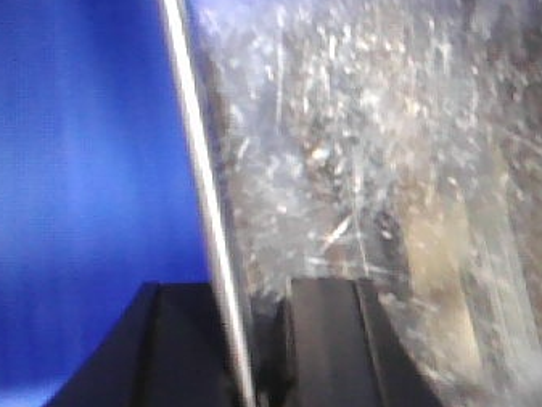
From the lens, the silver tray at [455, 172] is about 17.7 cm away.
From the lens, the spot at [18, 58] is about 65.6 cm away.
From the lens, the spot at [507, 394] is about 17.5 cm away.
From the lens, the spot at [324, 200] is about 15.8 cm away.
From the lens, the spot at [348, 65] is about 17.2 cm away.
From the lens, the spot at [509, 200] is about 18.1 cm away.
